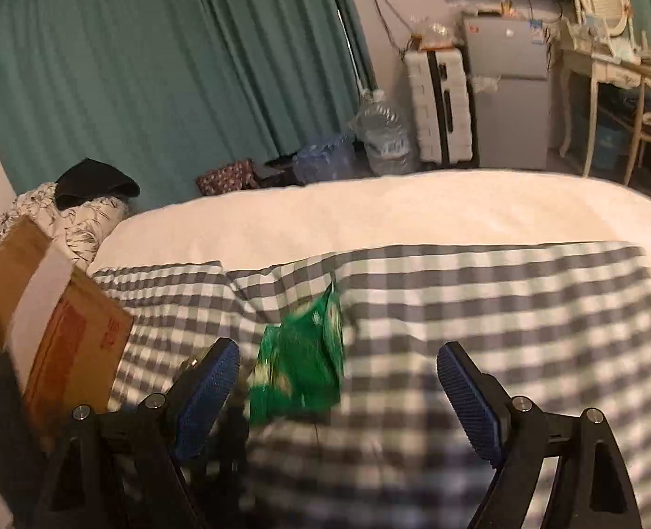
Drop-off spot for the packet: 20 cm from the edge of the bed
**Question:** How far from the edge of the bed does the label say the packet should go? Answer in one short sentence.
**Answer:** The label says it should go 20 cm from the edge of the bed.

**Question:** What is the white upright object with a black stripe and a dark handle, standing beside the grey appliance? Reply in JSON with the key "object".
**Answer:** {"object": "suitcase"}

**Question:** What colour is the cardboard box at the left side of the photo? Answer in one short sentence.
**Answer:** The cardboard box is brown.

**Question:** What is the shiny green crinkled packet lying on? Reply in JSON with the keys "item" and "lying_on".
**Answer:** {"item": "green packet", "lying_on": "checkered cloth"}

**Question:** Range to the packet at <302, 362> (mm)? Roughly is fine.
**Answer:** 121 mm

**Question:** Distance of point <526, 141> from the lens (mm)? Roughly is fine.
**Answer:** 1050 mm

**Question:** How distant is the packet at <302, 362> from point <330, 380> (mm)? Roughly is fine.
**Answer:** 16 mm

